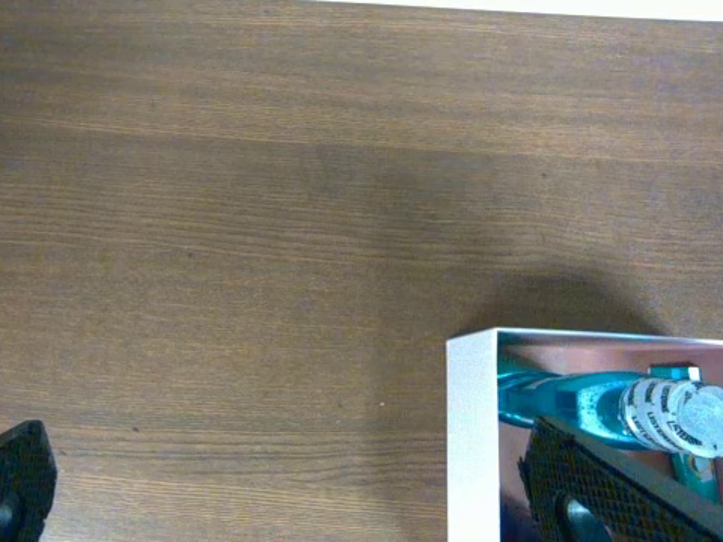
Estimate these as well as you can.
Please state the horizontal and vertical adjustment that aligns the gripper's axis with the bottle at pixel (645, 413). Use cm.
16.3 centimeters right and 8.5 centimeters down.

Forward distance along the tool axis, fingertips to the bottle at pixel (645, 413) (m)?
0.102 meters.

